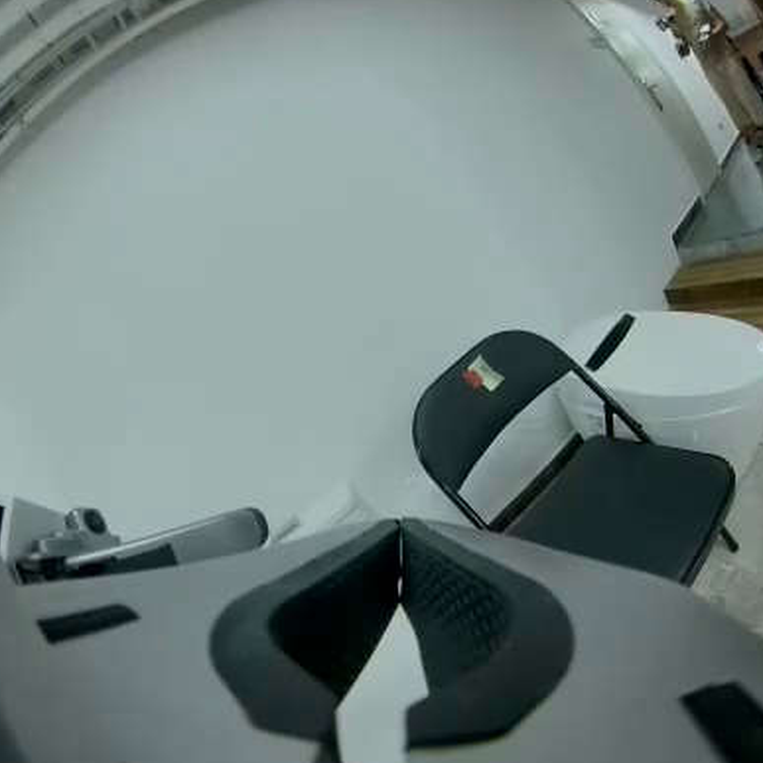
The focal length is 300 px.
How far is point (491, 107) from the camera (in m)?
1.027
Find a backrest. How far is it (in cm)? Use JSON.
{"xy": [501, 373], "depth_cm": 67.5}
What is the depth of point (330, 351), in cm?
92.0
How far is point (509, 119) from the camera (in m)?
1.051
